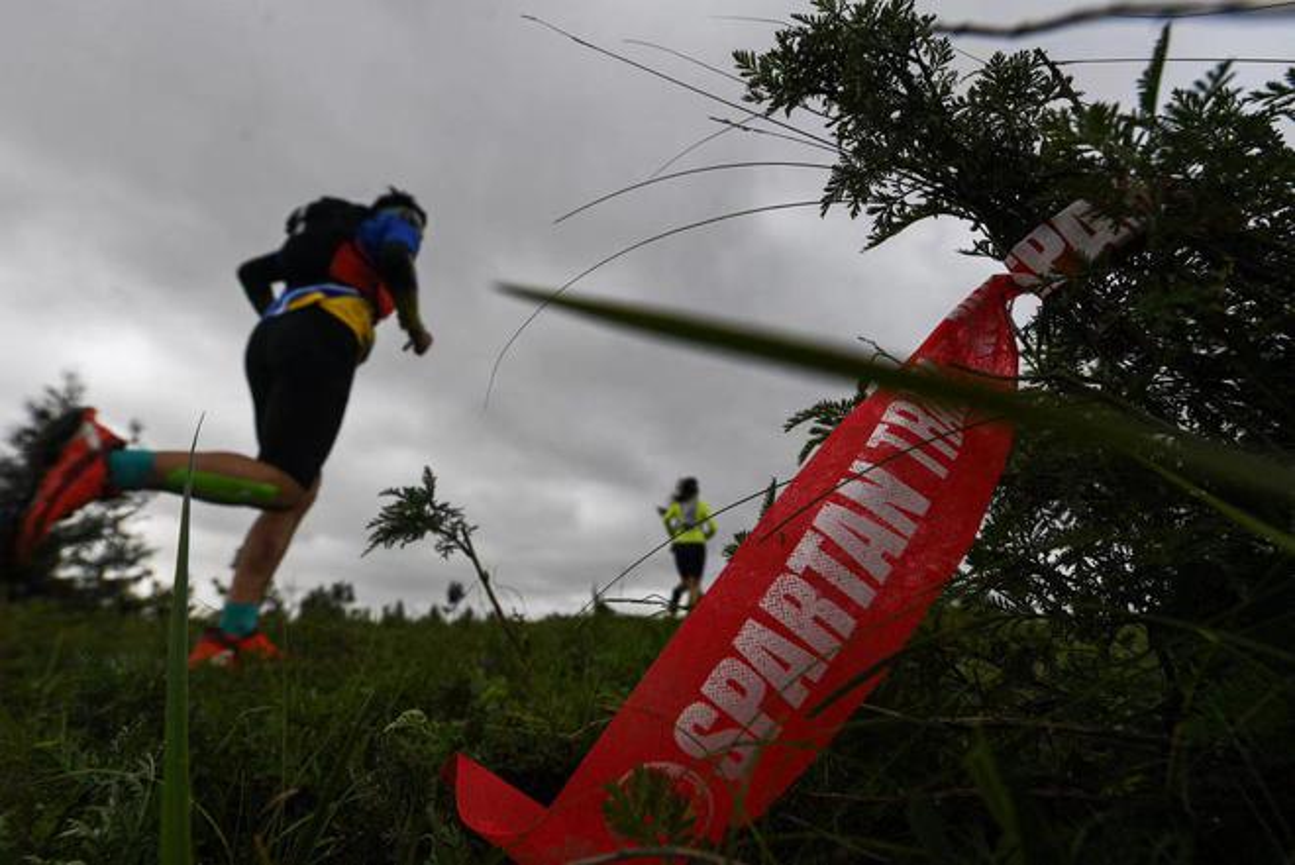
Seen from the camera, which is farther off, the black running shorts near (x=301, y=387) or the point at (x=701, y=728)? black running shorts near (x=301, y=387)
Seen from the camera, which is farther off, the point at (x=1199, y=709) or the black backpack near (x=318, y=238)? black backpack near (x=318, y=238)
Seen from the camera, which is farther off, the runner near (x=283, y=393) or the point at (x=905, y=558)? runner near (x=283, y=393)
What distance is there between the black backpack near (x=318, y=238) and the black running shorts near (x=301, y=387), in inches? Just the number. 19.6
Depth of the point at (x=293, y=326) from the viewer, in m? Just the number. 2.667
